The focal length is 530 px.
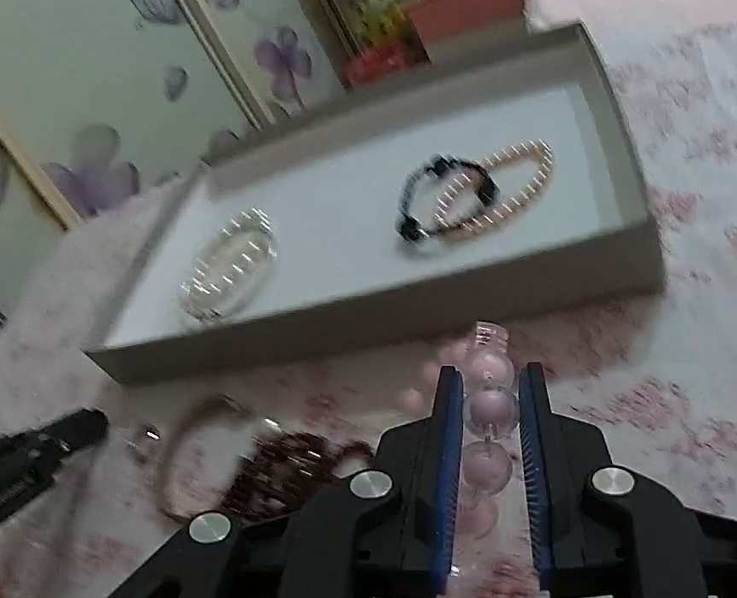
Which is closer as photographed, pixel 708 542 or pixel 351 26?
pixel 708 542

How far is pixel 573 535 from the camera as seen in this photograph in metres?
0.068

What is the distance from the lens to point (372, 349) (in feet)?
0.757

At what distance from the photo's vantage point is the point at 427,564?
0.068 m

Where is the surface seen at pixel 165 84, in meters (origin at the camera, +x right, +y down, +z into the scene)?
(-0.606, -0.579, 1.342)

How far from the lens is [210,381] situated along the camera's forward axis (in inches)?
10.82

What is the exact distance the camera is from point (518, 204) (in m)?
0.239

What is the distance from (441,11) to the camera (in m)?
1.733

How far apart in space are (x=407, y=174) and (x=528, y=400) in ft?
0.755

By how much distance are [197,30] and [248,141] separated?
1.327 m

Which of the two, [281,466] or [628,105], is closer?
[281,466]

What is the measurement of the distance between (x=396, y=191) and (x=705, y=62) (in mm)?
209

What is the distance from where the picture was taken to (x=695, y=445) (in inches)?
5.26

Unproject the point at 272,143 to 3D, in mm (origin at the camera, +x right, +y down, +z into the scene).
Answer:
(-79, -120, 403)

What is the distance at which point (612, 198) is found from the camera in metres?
0.214

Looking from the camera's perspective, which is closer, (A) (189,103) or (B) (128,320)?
(B) (128,320)

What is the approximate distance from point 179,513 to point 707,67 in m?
0.376
